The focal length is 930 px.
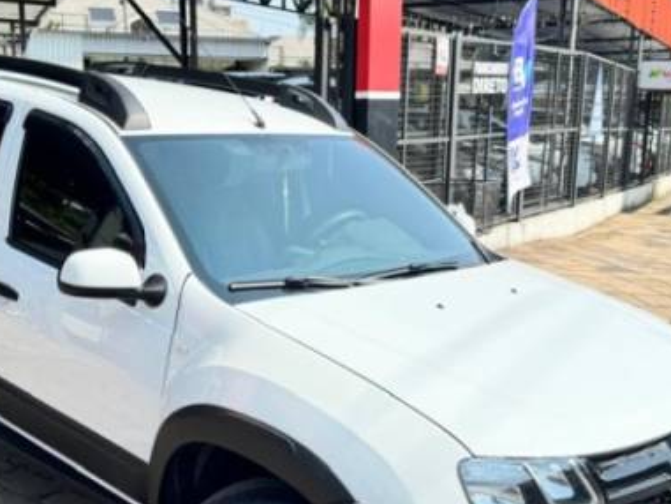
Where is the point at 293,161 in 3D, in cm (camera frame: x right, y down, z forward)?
(-17, -37, 380)

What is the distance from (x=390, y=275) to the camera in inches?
135

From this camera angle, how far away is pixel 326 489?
2.45 metres

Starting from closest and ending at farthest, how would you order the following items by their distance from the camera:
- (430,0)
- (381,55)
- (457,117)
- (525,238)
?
1. (381,55)
2. (457,117)
3. (525,238)
4. (430,0)

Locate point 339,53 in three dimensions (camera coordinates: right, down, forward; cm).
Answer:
(3, -192, 917)

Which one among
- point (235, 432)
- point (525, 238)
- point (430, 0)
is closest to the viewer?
point (235, 432)

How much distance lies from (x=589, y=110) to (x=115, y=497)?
1323 centimetres

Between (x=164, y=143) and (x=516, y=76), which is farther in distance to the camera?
(x=516, y=76)

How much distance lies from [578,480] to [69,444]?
6.11ft

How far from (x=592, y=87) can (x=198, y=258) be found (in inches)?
523

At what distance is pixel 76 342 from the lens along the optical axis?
323 centimetres

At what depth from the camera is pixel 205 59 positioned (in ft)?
128

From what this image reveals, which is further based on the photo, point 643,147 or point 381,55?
point 643,147

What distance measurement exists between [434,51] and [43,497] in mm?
7094

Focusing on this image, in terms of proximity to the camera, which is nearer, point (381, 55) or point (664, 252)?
point (381, 55)

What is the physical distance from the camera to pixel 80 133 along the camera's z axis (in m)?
3.45

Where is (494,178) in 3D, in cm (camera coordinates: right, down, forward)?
(195, -89, 1161)

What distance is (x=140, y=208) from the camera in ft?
10.4

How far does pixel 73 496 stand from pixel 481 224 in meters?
7.76

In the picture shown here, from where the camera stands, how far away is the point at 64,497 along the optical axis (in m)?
4.11

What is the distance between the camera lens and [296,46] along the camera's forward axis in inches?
1993

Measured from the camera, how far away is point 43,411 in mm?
3426

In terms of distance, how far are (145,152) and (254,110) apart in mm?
794
